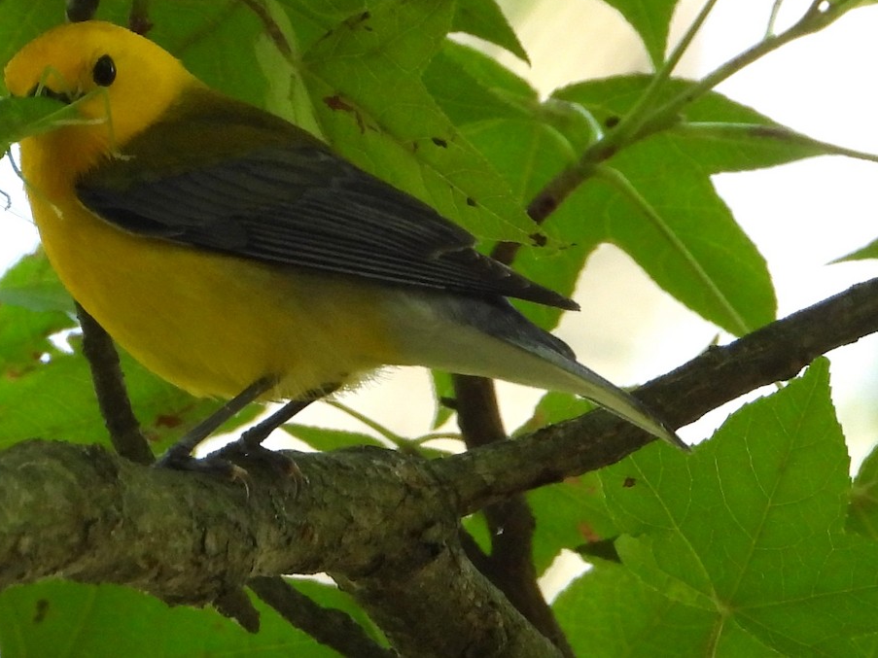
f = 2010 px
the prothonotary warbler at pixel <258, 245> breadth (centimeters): 5.4
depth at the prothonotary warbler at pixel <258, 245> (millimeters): 311
